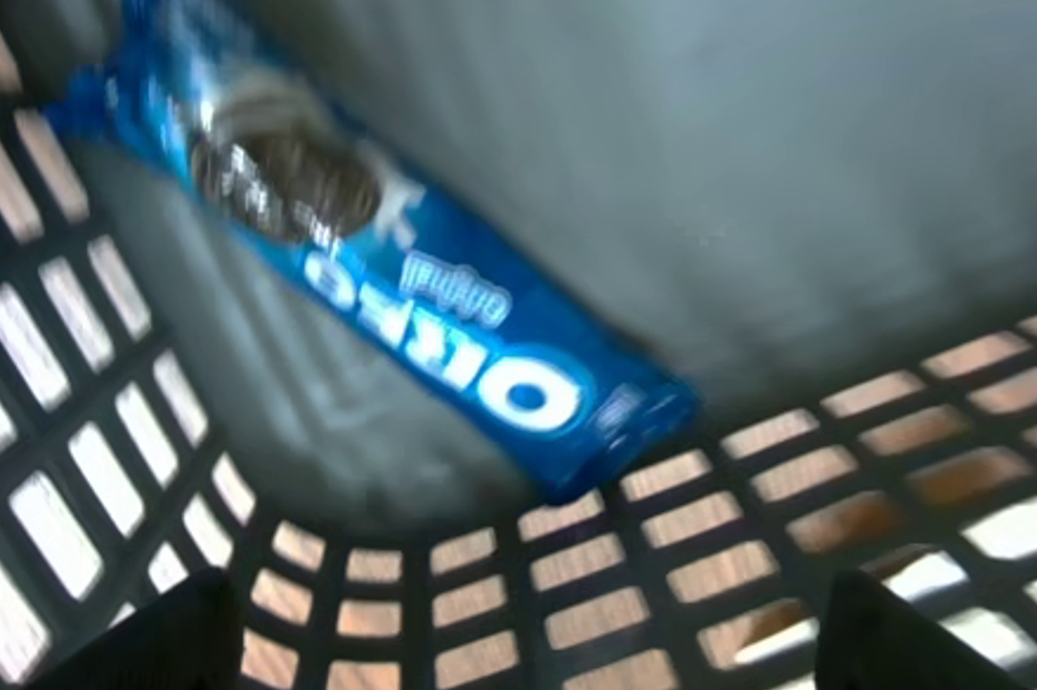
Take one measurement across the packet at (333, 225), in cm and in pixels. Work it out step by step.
Physical size ≈ 18.9 cm
Opposite edges: (120, 40), (620, 474)
Size in pixels = √((620 − 120)² + (474 − 40)²) = 662 px
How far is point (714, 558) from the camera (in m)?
0.21
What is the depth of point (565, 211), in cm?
24.7
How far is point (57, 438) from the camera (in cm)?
16.9
